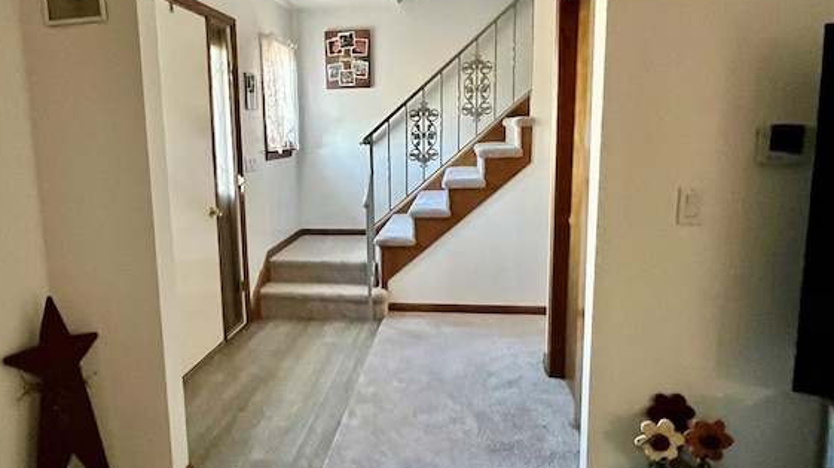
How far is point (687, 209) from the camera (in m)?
1.629
